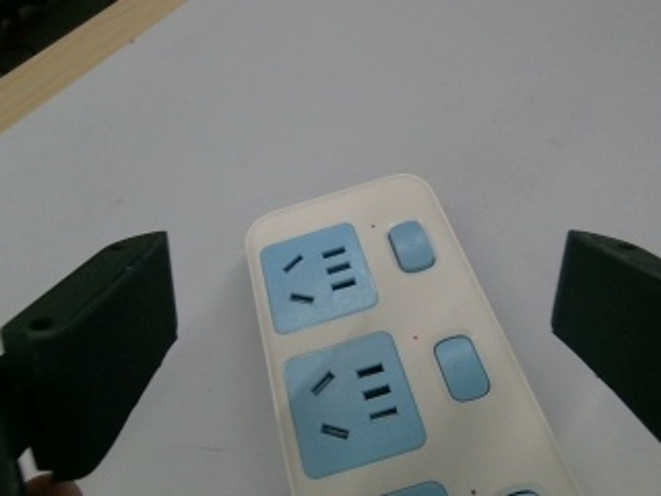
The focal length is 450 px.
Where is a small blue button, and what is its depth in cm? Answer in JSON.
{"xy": [410, 240], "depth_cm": 15.0}
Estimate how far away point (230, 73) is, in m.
0.258
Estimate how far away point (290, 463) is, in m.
0.122
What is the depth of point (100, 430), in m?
0.073
